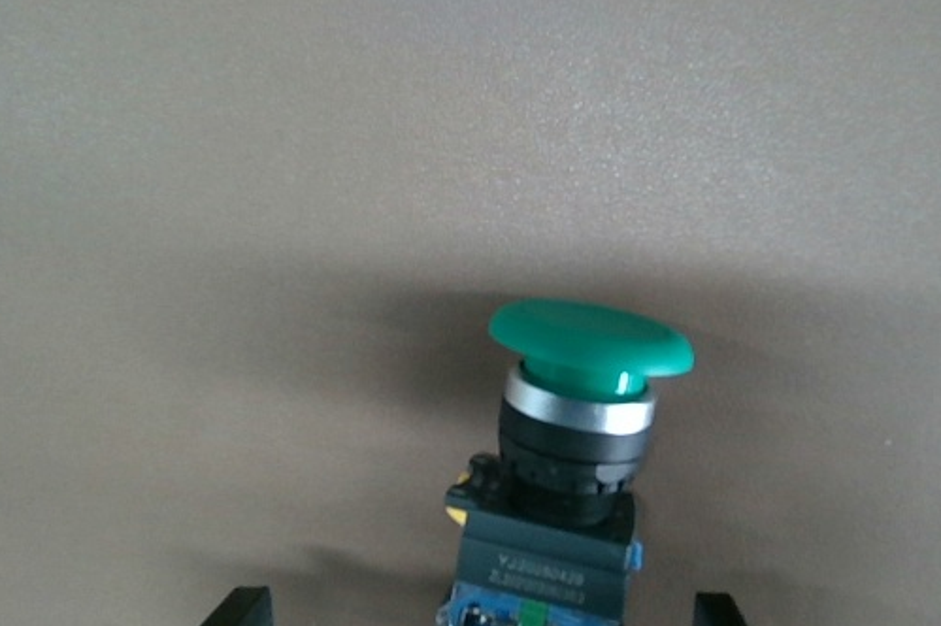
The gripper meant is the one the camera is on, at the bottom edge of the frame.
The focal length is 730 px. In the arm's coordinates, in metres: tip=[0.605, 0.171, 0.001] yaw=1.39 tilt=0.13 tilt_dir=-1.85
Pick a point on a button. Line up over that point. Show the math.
Button: at (561, 493)
Going straight down, the gripper lands at: (490, 611)
Gap right in the picture ≈ 0.018 m
Gap up in the picture ≈ 0.034 m
Picture right, in the arm's axes = (cos(yaw), sin(yaw)) = (cos(1.39), sin(1.39)) = (0.180, 0.984)
Picture up, in the arm's axes = (-sin(yaw), cos(yaw)) = (-0.984, 0.180)
Move = gap right × picture right + gap up × picture up = 0.018 × (0.180, 0.984) + 0.034 × (-0.984, 0.180) = (-0.030, 0.024) m
Target = tip + move = (0.605, 0.171) + (-0.030, 0.024) = (0.575, 0.195) m
Length of the move = √((-0.030)² + 0.024²) = 0.038 m
Already lined up (within 0.02 m)? 0.038 ≥ 0.02, so no
